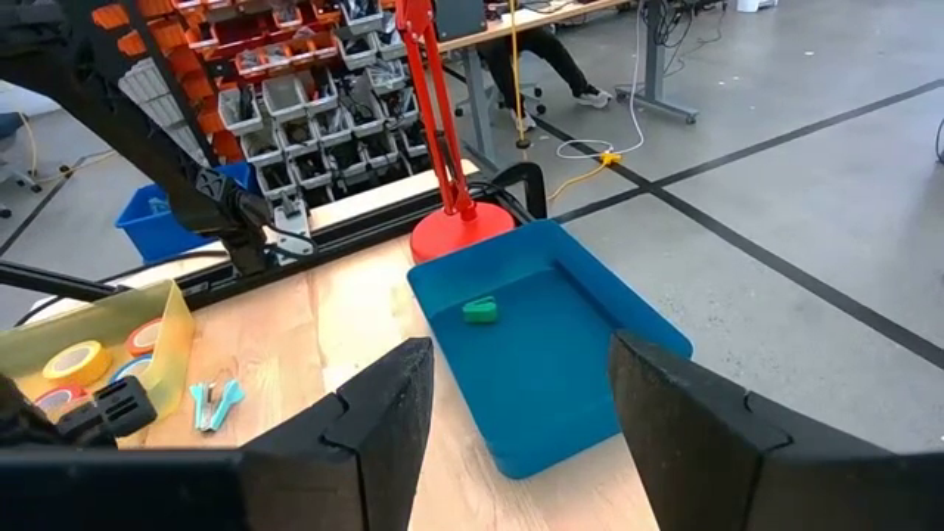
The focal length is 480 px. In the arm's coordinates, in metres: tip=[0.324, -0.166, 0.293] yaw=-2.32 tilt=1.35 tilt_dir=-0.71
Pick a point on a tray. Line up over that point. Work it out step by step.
Tray: pixel (525, 360)
Spot straight below the gripper: below the image
Error right in the image: about -0.007 m
Error up in the image: about 0.278 m
Image right, in the arm's axes = (cos(yaw), sin(yaw)) = (cos(-2.32), sin(-2.32)) = (-0.681, -0.732)
Image up, in the arm's axes = (-sin(yaw), cos(yaw)) = (0.732, -0.681)
Move = error right * image right + error up * image up = -0.007 * (-0.681, -0.732) + 0.278 * (0.732, -0.681) = (0.208, -0.184) m
Goal = tip + move = (0.324, -0.166) + (0.208, -0.184) = (0.532, -0.350) m
Distance to move = sqrt(0.208^2 + (-0.184)^2) = 0.278 m
Lined up before the move (within 0.02 m)? 0.278 >= 0.02, so no
